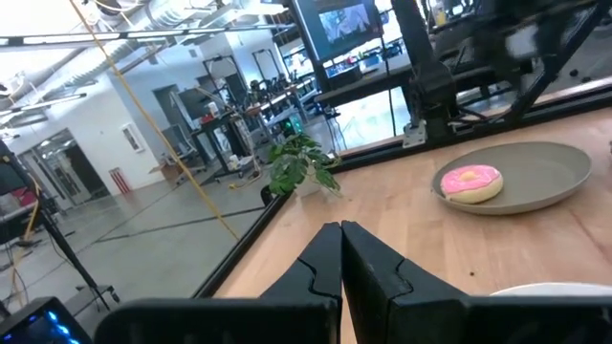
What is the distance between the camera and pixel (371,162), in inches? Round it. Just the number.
30
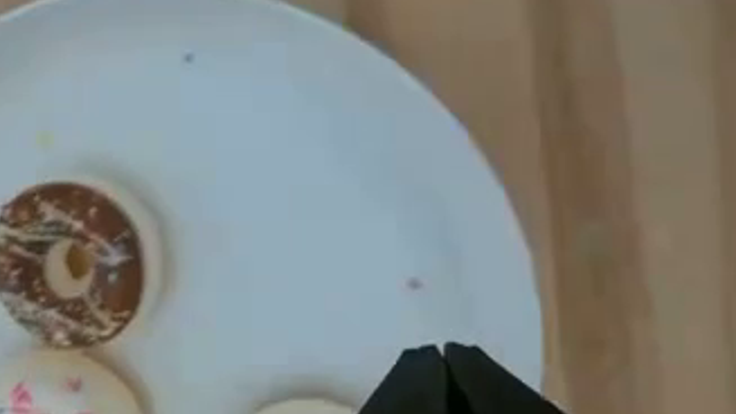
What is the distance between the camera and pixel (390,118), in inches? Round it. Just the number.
7
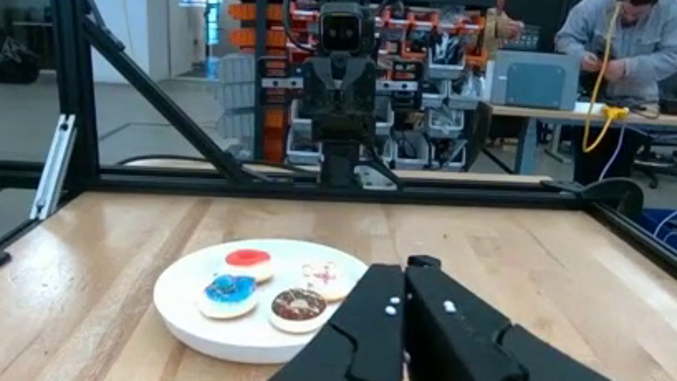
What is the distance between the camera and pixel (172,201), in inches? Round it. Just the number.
29
